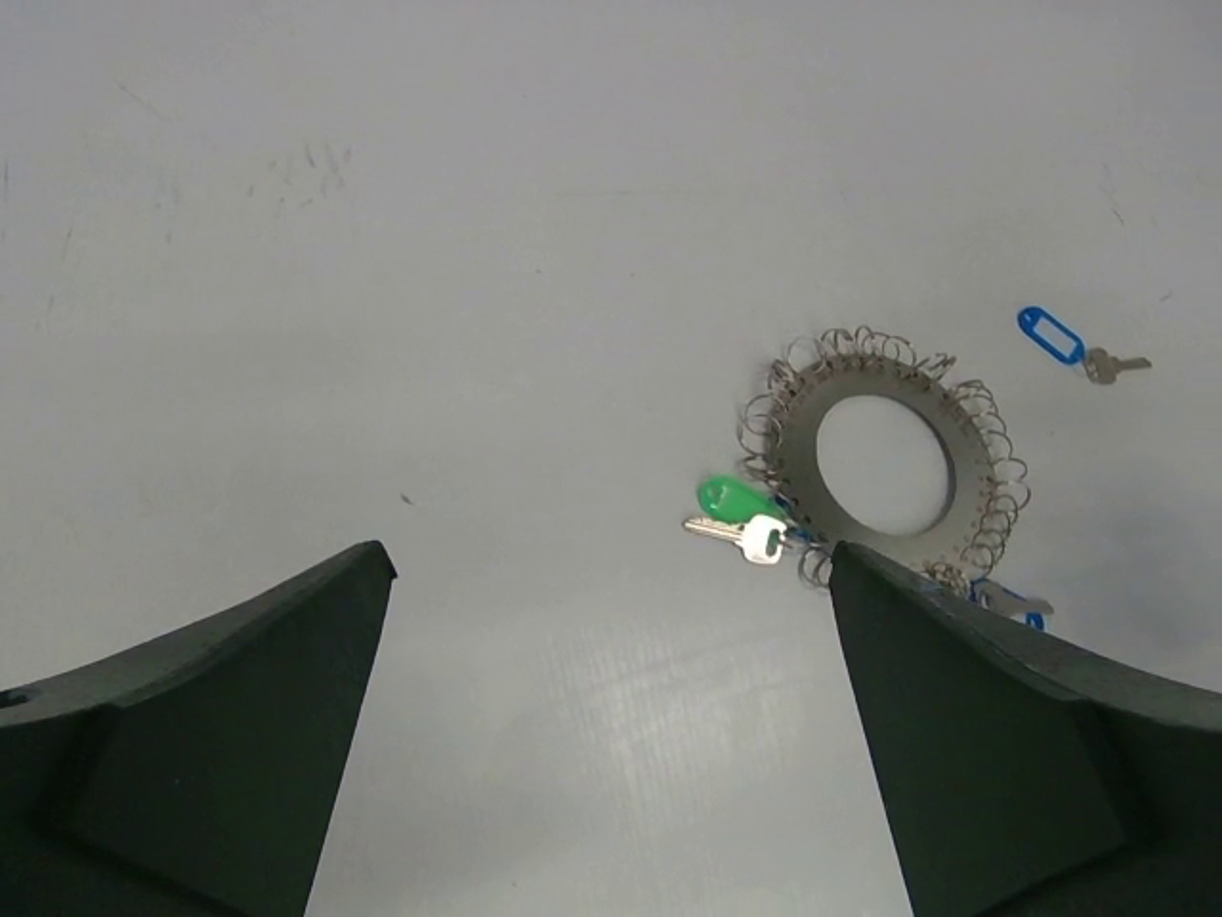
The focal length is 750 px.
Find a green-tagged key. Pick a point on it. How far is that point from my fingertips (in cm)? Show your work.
Where the fingertips would meet: pixel (606, 557), depth ≈ 14.9 cm
Green-tagged key: pixel (728, 497), depth ≈ 38.7 cm
Ahead = object depth - fingertip depth = 38.7 - 14.9 = 23.8 cm
Right of the fingertips ≈ 6.0 cm
Down from the fingertips ≈ -0.3 cm
Distance = √(ahead² + right² + down²) = √(23.8² + 6.0² + (-0.3)²) = 24.5 cm
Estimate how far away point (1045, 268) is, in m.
0.496
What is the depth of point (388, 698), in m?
0.328
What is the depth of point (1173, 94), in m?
0.585
